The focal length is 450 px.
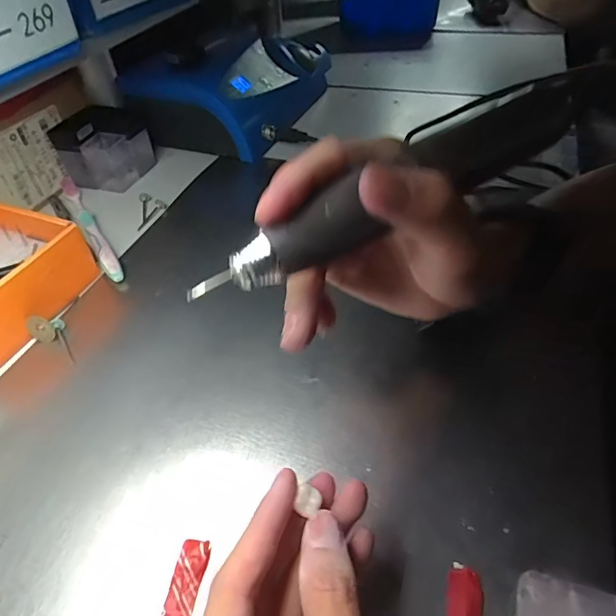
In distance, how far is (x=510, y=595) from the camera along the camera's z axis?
205 mm

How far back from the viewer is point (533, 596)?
0.201 meters

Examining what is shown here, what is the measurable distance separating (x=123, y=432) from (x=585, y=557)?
29.1 centimetres

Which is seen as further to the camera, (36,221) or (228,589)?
(36,221)

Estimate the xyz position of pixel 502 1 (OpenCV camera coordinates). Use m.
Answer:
(0.345, -0.547, 0.786)

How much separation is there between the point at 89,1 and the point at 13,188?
0.179 m

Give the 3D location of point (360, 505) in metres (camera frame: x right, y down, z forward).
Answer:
(0.021, 0.079, 0.184)

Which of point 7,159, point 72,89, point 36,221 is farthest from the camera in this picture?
point 72,89

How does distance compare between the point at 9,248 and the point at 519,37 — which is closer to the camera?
the point at 9,248

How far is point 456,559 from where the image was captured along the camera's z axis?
21.5 cm

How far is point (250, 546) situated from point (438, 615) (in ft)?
0.328

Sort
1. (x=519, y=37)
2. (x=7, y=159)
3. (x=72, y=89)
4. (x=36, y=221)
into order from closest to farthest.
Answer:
(x=36, y=221) → (x=7, y=159) → (x=72, y=89) → (x=519, y=37)

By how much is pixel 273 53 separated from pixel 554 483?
0.527 metres

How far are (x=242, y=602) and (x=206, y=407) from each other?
0.689 feet

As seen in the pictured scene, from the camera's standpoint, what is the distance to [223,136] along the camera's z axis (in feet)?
1.546

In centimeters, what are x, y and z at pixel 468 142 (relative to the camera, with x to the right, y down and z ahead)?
(6.5, -6.8, 18.3)

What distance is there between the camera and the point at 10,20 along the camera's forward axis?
28.6 centimetres

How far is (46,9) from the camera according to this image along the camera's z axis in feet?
0.996

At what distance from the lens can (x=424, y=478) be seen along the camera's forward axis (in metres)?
0.237

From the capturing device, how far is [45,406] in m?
0.317

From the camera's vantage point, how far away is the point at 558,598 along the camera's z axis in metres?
0.201

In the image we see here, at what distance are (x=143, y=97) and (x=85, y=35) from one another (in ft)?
0.341

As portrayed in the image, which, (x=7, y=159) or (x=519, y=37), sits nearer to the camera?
(x=7, y=159)
